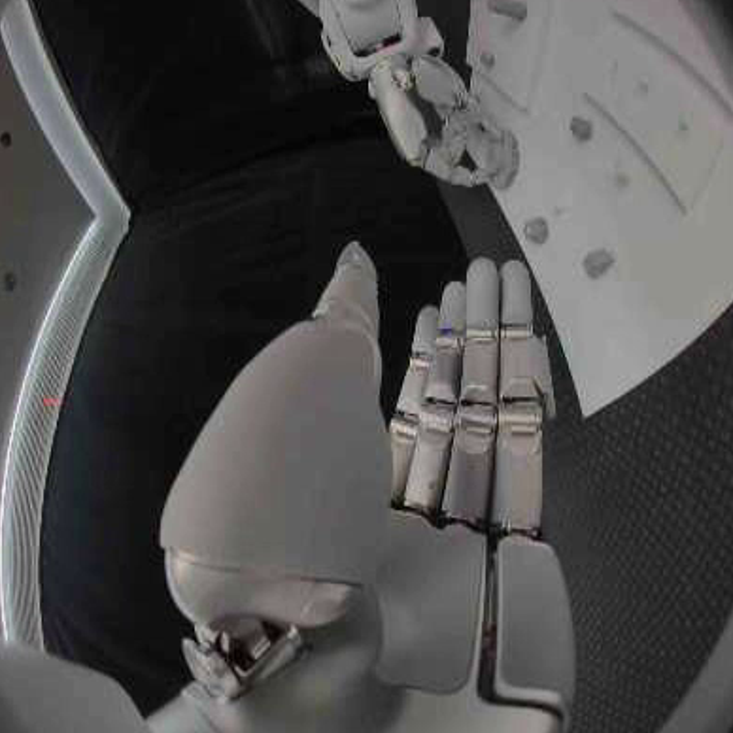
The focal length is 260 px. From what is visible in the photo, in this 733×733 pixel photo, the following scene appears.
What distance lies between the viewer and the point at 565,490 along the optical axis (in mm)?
247

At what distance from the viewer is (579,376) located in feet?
0.690

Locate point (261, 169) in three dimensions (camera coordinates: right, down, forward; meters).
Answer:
(-0.567, -0.871, 1.198)

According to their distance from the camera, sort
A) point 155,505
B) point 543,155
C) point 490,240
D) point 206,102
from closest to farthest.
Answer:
point 543,155
point 490,240
point 155,505
point 206,102

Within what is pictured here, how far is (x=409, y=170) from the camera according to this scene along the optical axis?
1.066 m

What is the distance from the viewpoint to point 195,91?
840 mm

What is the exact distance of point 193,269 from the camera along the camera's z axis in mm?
953

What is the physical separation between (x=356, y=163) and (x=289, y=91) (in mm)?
462

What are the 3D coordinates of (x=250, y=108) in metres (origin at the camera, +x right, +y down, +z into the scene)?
(-0.582, -1.063, 0.995)

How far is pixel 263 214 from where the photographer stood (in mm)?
1031

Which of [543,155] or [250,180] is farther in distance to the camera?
[250,180]

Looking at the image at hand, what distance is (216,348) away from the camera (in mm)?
787

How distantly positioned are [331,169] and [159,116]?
3.373 ft

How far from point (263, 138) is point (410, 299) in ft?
3.700

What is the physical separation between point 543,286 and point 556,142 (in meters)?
0.127

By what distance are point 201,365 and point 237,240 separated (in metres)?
0.485

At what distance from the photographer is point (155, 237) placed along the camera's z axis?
1.109m

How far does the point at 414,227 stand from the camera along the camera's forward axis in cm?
92.5

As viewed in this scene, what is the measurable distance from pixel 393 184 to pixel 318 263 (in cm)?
48.1

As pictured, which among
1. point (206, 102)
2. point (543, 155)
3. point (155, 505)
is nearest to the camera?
point (543, 155)

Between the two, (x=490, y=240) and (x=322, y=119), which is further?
(x=322, y=119)

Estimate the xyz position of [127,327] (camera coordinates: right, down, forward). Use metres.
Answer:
(-1.086, -0.135, 0.872)
